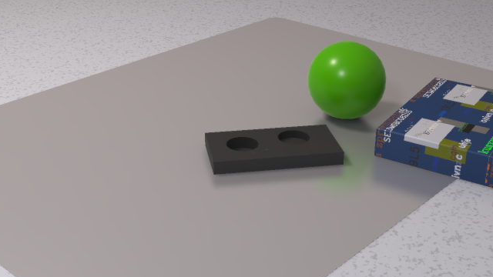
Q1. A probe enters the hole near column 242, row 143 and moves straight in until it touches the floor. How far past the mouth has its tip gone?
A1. ~0.008 meters

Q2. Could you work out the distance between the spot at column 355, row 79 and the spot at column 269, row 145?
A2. ~0.080 meters

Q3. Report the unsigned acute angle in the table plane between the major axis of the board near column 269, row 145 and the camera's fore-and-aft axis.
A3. ~80 deg

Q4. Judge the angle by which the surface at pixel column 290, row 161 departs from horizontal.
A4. ~90 deg

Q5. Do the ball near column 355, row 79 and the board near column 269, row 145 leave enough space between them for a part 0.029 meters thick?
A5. no

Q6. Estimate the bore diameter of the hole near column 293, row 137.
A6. ~0.021 meters

